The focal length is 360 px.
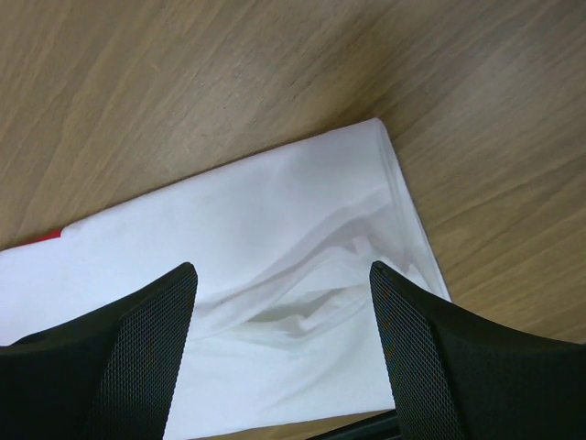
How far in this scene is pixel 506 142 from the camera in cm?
17.7

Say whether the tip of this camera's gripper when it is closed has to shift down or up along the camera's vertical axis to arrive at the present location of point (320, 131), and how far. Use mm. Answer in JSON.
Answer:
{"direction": "up", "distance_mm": 67}

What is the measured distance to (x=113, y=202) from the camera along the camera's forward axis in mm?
237

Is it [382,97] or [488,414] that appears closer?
[488,414]

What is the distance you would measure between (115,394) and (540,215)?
0.210m

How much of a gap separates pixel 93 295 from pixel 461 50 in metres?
0.298

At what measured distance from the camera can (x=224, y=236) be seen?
233 millimetres

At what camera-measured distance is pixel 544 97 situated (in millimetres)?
164

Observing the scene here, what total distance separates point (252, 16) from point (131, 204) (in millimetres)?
137

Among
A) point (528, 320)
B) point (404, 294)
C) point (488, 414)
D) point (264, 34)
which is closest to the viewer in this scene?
point (488, 414)

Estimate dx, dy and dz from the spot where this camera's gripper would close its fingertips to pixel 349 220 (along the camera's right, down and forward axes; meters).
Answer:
(0.038, -0.021, 0.063)

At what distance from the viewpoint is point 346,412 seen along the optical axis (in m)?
0.298

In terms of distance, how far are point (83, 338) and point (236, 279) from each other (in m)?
0.176

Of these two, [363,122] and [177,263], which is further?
[177,263]

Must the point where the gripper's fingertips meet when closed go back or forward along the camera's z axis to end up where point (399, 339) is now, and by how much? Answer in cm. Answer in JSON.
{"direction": "back", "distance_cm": 4.1}

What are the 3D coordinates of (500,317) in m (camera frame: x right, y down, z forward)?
(0.132, 0.062, 0.230)

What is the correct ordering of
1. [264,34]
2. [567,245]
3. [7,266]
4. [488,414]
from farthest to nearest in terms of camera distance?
[7,266]
[567,245]
[264,34]
[488,414]

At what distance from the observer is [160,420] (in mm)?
110

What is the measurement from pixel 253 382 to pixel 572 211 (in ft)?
0.846

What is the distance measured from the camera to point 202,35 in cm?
17.6

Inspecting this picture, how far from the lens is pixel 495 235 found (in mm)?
202

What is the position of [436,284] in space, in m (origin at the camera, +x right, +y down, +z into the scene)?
(0.087, 0.039, 0.223)

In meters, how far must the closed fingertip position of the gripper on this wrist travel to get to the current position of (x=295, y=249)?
0.081

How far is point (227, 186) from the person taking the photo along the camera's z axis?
0.215 meters

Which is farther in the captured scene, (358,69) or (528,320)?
(528,320)

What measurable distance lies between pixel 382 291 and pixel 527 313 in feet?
0.509

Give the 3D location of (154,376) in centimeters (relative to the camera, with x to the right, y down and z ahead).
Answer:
(-4.1, 4.5, 10.4)
